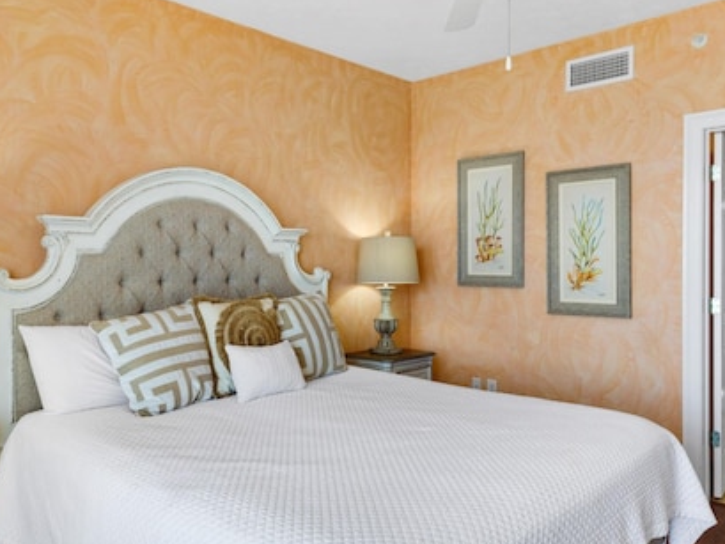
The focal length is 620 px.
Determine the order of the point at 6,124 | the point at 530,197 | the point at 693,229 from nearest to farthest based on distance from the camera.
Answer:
the point at 6,124
the point at 693,229
the point at 530,197

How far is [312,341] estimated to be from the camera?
3.09 metres

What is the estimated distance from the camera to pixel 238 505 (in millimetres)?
1469

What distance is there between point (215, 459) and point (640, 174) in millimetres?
2856

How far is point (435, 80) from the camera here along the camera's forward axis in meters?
4.46

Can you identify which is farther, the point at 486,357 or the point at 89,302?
the point at 486,357

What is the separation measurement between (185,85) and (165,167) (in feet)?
1.48

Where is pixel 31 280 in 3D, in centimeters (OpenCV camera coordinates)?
(-139, 4, 251)

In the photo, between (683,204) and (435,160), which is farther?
(435,160)

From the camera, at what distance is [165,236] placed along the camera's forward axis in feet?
9.77

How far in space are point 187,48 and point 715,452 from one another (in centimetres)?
350

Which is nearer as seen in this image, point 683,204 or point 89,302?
point 89,302

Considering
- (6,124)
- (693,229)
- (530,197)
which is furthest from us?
(530,197)

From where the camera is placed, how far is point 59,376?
2.36 m

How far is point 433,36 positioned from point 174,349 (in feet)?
7.72

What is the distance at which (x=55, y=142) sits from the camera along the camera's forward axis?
8.82ft

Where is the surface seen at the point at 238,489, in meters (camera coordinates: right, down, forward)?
(-0.32, 0.55, 1.56)

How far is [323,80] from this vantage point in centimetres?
394

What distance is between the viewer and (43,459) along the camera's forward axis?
2048 millimetres

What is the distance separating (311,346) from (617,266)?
1.84 metres

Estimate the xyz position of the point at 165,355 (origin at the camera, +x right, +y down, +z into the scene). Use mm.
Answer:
(-805, 339, 2487)

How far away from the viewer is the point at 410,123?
15.2 feet

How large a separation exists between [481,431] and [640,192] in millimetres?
2056
